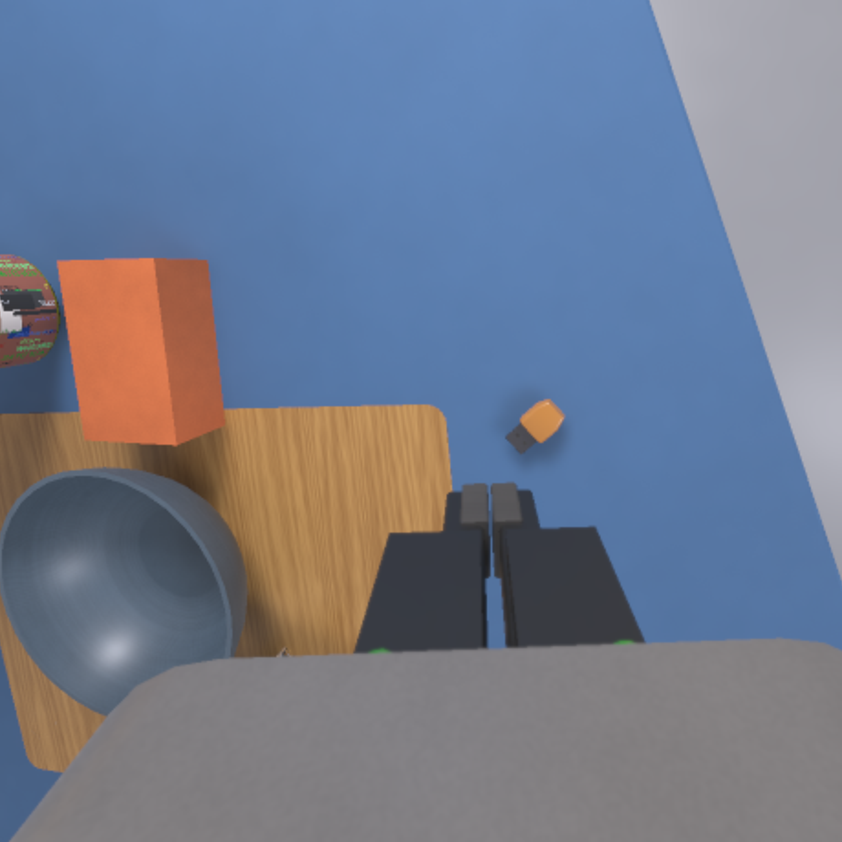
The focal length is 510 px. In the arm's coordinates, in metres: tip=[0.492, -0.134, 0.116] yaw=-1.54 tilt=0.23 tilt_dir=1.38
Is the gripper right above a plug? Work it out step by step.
Plug: pixel (535, 425)
Where the gripper would land: (531, 414)
Error right in the image ≈ 0.002 m
Error up in the image ≈ -0.006 m
Image right, in the arm's axes = (cos(yaw), sin(yaw)) = (cos(-1.54), sin(-1.54)) = (0.031, -1.000)
Image up, in the arm's axes = (-sin(yaw), cos(yaw)) = (1.000, 0.031)
Move = error right * image right + error up * image up = 0.002 * (0.031, -1.000) + (-0.006) * (1.000, 0.031) = (-0.006, -0.002) m
New position = tip + move = (0.492, -0.134) + (-0.006, -0.002) = (0.486, -0.136) m
Length of the move = sqrt((-0.006)^2 + (-0.002)^2) = 0.006 m
Lined up (within 0.02 m)? 0.006 < 0.02, so yes
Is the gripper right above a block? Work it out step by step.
Block: pixel (143, 348)
Where the gripper would land: (531, 414)
Error right in the image ≈ -0.191 m
Error up in the image ≈ 0.034 m
Image right, in the arm's axes = (cos(yaw), sin(yaw)) = (cos(-1.54), sin(-1.54)) = (0.031, -1.000)
Image up, in the arm's axes = (-sin(yaw), cos(yaw)) = (1.000, 0.031)
Move = error right * image right + error up * image up = -0.191 * (0.031, -1.000) + 0.034 * (1.000, 0.031) = (0.028, 0.192) m
New position = tip + move = (0.492, -0.134) + (0.028, 0.192) = (0.520, 0.058) m
Length of the move = sqrt(0.028^2 + 0.192^2) = 0.194 m
Lined up (within 0.02 m)? 0.194 >= 0.02, so no
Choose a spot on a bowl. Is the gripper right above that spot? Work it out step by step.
Bowl: pixel (119, 581)
Where the gripper would land: (531, 414)
Error right in the image ≈ -0.258 m
Error up in the image ≈ -0.116 m
Image right, in the arm's axes = (cos(yaw), sin(yaw)) = (cos(-1.54), sin(-1.54)) = (0.031, -1.000)
Image up, in the arm's axes = (-sin(yaw), cos(yaw)) = (1.000, 0.031)
Move = error right * image right + error up * image up = -0.258 * (0.031, -1.000) + (-0.116) * (1.000, 0.031) = (-0.124, 0.254) m
New position = tip + move = (0.492, -0.134) + (-0.124, 0.254) = (0.368, 0.120) m
Length of the move = sqrt((-0.124)^2 + 0.254^2) = 0.283 m
Lined up (within 0.02 m)? 0.283 >= 0.02, so no
